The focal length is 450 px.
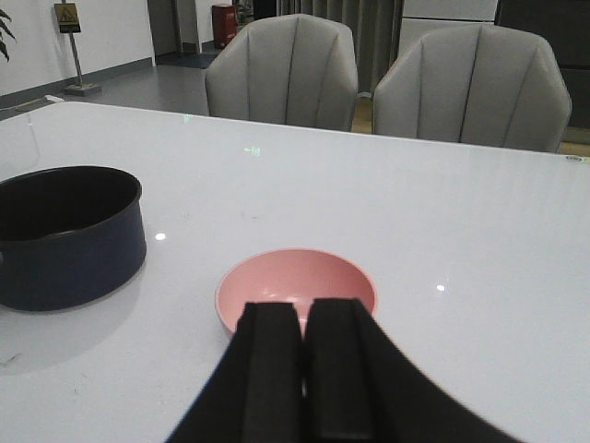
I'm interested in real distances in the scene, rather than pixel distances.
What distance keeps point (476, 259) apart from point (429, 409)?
489 mm

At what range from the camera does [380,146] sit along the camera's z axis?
0.857 metres

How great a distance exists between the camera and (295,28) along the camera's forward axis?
1392mm

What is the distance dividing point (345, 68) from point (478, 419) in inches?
50.45

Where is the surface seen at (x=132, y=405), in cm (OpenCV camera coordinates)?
(-12.3, 14.9, 35.1)

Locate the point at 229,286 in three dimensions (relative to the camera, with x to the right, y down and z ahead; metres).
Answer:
(-0.055, 0.066, 0.398)

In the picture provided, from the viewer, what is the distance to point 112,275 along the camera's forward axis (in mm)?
460

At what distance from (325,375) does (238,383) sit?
0.059 ft

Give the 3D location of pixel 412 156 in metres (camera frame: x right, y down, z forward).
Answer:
(0.214, -0.097, 0.810)

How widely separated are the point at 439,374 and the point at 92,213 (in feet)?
1.431

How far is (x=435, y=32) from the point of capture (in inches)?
48.77

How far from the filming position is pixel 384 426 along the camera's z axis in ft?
0.251

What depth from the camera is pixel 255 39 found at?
54.93 inches

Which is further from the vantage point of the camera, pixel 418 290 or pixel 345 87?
pixel 345 87

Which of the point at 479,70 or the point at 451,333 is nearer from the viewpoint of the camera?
the point at 451,333

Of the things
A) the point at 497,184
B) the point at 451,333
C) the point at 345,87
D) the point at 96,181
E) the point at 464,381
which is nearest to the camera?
the point at 464,381

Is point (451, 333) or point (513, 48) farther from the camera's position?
point (513, 48)

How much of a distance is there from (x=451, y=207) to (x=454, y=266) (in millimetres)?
149

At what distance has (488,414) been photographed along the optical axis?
1.133ft

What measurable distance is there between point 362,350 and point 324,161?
27.60 inches

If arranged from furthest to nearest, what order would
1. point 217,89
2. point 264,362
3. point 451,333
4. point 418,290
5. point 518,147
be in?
point 217,89
point 518,147
point 418,290
point 451,333
point 264,362

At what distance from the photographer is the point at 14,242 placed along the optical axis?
0.399 m

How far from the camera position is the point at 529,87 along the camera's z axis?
3.724 ft
